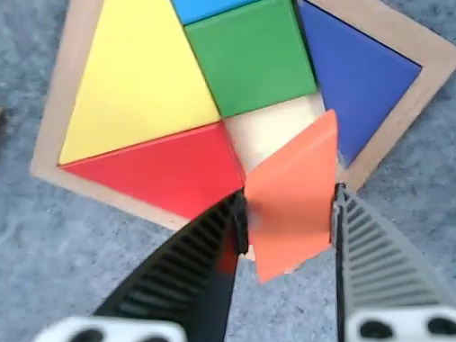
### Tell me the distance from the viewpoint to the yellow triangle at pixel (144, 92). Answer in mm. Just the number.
142

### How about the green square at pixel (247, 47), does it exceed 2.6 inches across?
no

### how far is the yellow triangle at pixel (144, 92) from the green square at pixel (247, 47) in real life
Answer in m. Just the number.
0.040

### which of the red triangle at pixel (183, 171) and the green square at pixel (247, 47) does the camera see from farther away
red triangle

